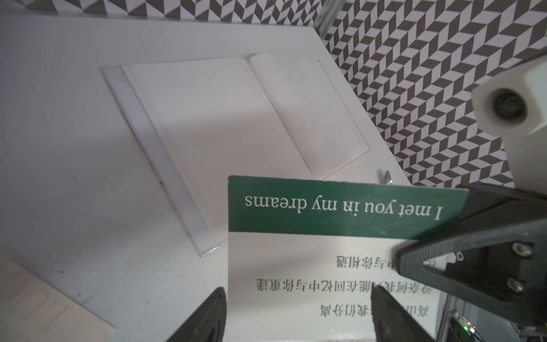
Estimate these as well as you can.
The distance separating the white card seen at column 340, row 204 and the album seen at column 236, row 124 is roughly 241 millimetres.
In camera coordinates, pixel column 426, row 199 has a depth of 113 millimetres.
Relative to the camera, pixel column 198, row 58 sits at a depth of 330 millimetres.
